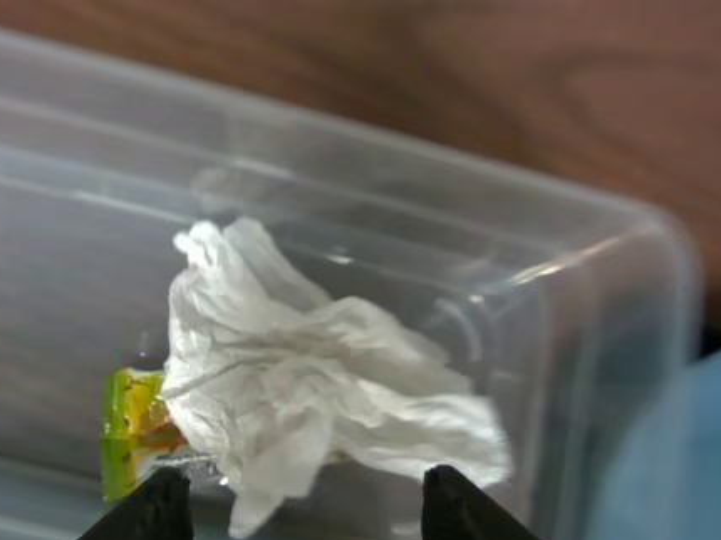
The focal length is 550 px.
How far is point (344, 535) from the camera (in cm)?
22.6
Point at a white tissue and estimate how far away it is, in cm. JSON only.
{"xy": [306, 383], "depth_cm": 18.9}
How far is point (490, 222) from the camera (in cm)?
25.7
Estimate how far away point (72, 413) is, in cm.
22.7
